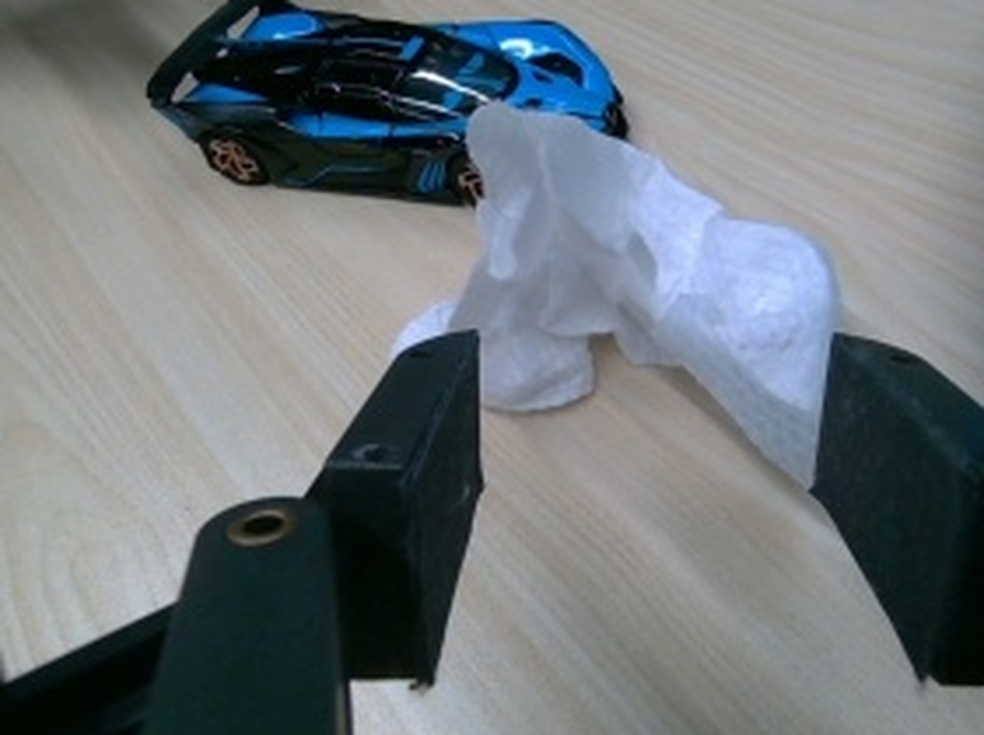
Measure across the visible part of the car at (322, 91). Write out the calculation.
Real size ~ 15.3 cm
Opposite edges: (152, 76), (623, 120)
Size in pixels = sqrt((623 - 152)**2 + (120 - 76)**2) = 473 px
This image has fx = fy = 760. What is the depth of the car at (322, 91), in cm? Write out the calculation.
Depth = focal length * real size / size in pixels = 760 * 15.3 / 473 = 24.6 cm
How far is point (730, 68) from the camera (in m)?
0.265
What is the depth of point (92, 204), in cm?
26.0
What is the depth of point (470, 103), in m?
0.230
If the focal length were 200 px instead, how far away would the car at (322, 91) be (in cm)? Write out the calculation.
Depth = focal length * real size / size in pixels = 200 * 15.3 / 473 = 6.5 cm
